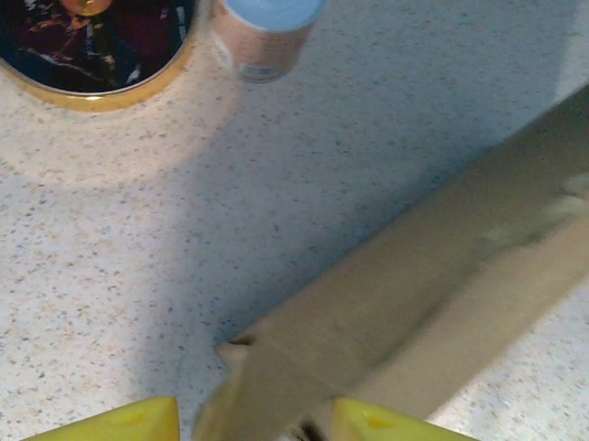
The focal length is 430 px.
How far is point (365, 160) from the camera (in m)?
0.33
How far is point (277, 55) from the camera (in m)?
0.29
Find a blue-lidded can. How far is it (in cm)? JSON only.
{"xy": [265, 33], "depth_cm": 26.8}
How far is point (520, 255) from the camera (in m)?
0.15
